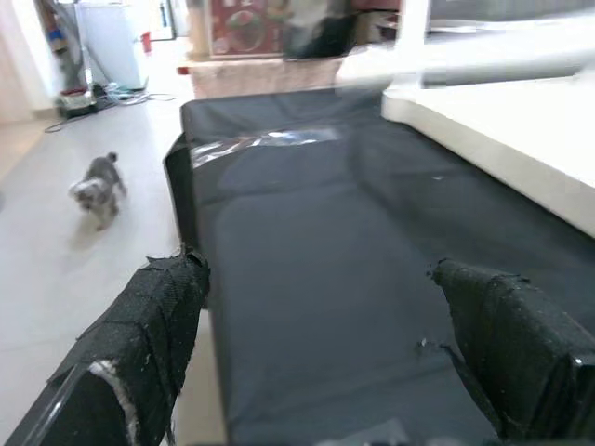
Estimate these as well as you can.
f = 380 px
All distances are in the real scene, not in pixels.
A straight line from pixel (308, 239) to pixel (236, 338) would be 0.102 metres long.
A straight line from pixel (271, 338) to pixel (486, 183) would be 0.272 metres long.
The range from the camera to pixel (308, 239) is 0.290 metres.
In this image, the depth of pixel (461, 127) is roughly 0.418 metres.
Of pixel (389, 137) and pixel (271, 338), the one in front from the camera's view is pixel (271, 338).
